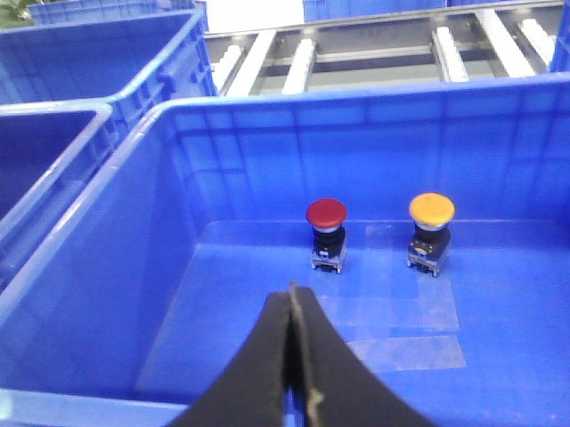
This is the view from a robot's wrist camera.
the spot at (525, 151) depth value ... 418 mm
the spot at (202, 175) depth value ... 498 mm
the spot at (384, 160) depth value ... 447 mm
the spot at (383, 52) depth value ... 1017 mm
the spot at (243, 135) depth value ... 456 mm
the spot at (41, 305) depth value ... 280 mm
the spot at (62, 252) depth from viewpoint ... 300 mm
